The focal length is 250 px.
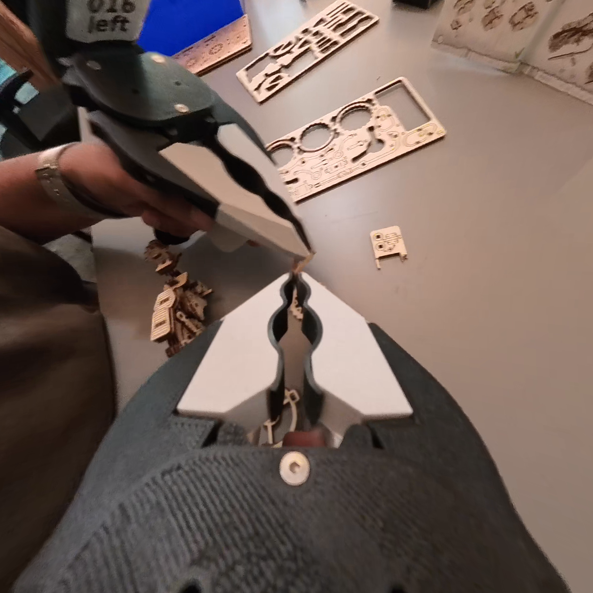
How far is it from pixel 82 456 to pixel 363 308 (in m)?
0.23

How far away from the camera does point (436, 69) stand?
238mm

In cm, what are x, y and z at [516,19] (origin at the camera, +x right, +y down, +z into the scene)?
(16.9, -21.4, 19.2)

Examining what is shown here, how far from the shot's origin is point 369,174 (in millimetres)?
221

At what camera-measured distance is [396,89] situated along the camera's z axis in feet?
0.80

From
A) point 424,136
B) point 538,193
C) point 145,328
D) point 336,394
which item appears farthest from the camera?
point 145,328

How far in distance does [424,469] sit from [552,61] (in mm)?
305

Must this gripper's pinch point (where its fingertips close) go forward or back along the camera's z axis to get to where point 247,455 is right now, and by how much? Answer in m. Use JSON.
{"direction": "back", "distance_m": 0.101}

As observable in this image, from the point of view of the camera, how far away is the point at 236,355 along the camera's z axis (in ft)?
0.26

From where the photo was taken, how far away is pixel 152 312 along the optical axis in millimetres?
244

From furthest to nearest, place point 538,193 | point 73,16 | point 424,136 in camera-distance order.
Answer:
point 424,136 → point 538,193 → point 73,16

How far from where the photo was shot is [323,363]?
0.08 metres

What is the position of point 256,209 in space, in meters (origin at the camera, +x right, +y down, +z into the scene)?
(-0.023, -0.051, 0.147)

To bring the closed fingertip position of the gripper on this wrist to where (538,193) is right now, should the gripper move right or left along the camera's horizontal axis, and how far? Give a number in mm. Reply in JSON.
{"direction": "right", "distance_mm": 166}

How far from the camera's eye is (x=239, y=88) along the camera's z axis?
333mm

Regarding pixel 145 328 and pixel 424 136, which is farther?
pixel 145 328

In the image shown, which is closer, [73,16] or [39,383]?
[73,16]

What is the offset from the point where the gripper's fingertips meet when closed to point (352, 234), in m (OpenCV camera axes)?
(0.046, -0.037, 0.053)

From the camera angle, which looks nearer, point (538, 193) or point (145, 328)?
point (538, 193)

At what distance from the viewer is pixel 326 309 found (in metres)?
0.10

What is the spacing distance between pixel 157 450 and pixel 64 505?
0.604ft

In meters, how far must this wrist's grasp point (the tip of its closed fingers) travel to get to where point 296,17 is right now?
0.43

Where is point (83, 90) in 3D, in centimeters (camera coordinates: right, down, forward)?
(-10.7, -10.4, 12.5)

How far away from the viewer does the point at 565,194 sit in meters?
0.17

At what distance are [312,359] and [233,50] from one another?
47.7cm

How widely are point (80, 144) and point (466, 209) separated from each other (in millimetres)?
278
